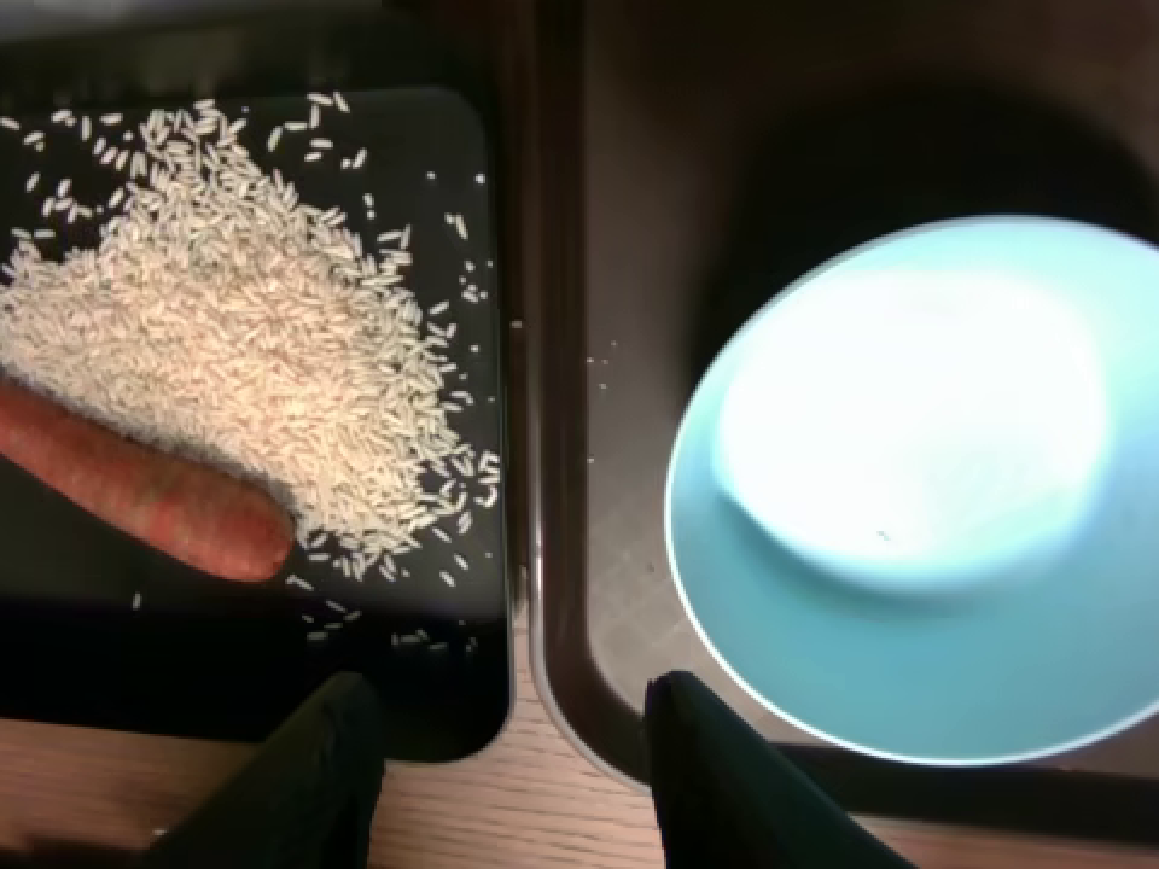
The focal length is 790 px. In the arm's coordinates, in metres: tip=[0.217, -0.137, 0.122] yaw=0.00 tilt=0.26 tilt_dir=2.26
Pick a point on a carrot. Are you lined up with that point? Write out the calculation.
Carrot: pixel (199, 515)
Where the gripper would land: (577, 444)
Gap right in the image ≈ -0.104 m
Gap up in the image ≈ -0.022 m
Image right, in the arm's axes = (cos(yaw), sin(yaw)) = (cos(0.00), sin(0.00)) = (1.000, 0.000)
Image up, in the arm's axes = (-sin(yaw), cos(yaw)) = (0.000, 1.000)
Move = gap right × image right + gap up × image up = -0.104 × (1.000, 0.000) + (-0.022) × (0.000, 1.000) = (-0.104, -0.022) m
New position = tip + move = (0.217, -0.137) + (-0.104, -0.022) = (0.113, -0.159) m
Distance to move = √((-0.104)² + (-0.022)²) = 0.106 m
Lined up (within 0.02 m)? 0.106 ≥ 0.02, so no
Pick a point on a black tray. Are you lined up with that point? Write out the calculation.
Black tray: pixel (6, 636)
Where the gripper would land: (577, 444)
Gap right in the image ≈ -0.201 m
Gap up in the image ≈ -0.084 m
Image right, in the arm's axes = (cos(yaw), sin(yaw)) = (cos(0.00), sin(0.00)) = (1.000, 0.000)
Image up, in the arm's axes = (-sin(yaw), cos(yaw)) = (0.000, 1.000)
Move = gap right × image right + gap up × image up = -0.201 × (1.000, 0.000) + (-0.084) × (0.000, 1.000) = (-0.201, -0.084) m
New position = tip + move = (0.217, -0.137) + (-0.201, -0.084) = (0.016, -0.221) m
Distance to move = √((-0.201)² + (-0.084)²) = 0.218 m
Lined up (within 0.02 m)? 0.218 ≥ 0.02, so no
